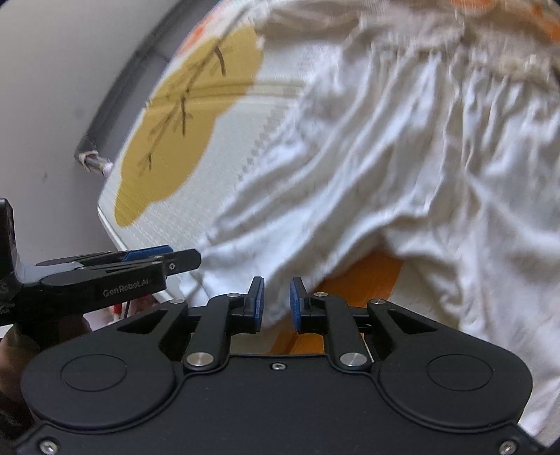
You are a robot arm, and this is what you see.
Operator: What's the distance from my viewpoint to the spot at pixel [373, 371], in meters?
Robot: approximately 0.052 meters
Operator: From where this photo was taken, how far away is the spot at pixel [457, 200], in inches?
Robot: approximately 6.8 inches
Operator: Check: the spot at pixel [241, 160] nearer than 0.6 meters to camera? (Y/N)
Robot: Y
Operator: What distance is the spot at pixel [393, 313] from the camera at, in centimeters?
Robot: approximately 8.0 centimeters
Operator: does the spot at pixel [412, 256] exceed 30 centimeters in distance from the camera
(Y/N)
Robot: N
